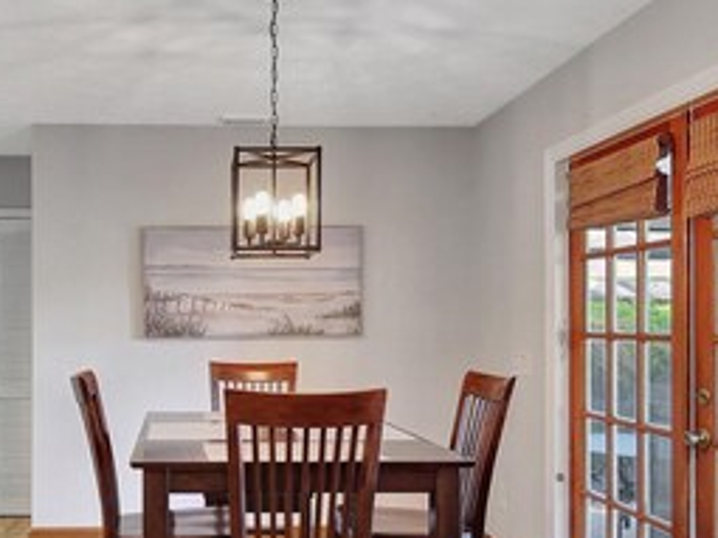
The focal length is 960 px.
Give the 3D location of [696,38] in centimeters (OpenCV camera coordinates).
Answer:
(103, -71, 331)

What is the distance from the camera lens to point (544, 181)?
4.50 metres

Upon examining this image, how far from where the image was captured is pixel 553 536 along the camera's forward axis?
4.25m

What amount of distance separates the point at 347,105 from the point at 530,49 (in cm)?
110

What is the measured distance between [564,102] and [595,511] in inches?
67.7

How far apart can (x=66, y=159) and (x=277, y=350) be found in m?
1.55

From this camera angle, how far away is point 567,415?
4284 mm

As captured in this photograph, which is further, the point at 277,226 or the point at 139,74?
the point at 139,74

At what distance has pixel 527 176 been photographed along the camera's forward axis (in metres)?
4.73

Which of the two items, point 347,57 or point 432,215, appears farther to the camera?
point 432,215

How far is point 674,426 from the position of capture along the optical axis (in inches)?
132

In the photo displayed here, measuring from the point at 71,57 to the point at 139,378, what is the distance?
1.86 m

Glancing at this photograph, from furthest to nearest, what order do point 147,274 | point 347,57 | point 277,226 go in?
point 147,274, point 347,57, point 277,226

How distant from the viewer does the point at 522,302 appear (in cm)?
472

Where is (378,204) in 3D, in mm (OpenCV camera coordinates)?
(86, -344, 5446)

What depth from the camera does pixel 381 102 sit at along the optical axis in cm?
493

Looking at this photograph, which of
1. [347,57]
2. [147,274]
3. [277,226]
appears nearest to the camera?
[277,226]

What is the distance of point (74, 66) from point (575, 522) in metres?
2.88

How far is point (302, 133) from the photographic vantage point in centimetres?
539

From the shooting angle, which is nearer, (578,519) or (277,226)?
(277,226)

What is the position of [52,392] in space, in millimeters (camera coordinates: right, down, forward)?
(-1654, 663, 4973)

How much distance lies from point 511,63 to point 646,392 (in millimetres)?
1547

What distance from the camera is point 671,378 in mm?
3388
